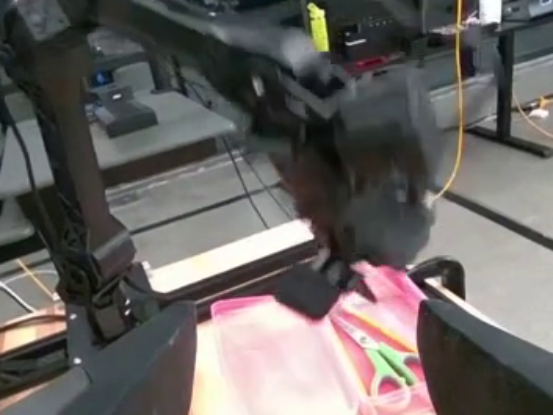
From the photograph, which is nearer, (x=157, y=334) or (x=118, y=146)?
(x=157, y=334)

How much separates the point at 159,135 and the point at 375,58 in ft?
5.34

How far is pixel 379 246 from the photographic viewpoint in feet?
1.49

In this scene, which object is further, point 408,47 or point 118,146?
point 408,47

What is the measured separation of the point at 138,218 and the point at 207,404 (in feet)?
8.81

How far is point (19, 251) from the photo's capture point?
0.93 metres

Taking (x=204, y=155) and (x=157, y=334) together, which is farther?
(x=204, y=155)

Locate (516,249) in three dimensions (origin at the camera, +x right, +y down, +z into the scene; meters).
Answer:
(1.046, 0.187, 2.232)

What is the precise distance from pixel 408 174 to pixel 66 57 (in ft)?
1.10

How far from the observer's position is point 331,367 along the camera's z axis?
1.875 ft

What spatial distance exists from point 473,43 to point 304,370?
2.52m

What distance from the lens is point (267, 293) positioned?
718 mm

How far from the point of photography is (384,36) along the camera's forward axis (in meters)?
2.41

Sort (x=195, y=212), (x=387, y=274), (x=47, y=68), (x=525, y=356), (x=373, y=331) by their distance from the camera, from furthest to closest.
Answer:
(x=195, y=212), (x=387, y=274), (x=373, y=331), (x=47, y=68), (x=525, y=356)

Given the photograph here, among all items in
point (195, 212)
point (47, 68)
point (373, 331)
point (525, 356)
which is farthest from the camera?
point (195, 212)

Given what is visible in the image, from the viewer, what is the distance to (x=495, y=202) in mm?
2658

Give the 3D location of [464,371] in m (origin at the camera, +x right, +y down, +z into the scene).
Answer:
(0.032, 0.028, 0.085)

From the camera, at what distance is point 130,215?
319.5 cm

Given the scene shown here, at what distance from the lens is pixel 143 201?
336.0 cm

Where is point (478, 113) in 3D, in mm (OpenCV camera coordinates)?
(1511, -701, 3874)

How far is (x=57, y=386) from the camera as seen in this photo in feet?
0.22

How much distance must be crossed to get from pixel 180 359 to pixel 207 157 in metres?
0.97

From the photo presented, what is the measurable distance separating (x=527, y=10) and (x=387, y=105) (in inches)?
111.12
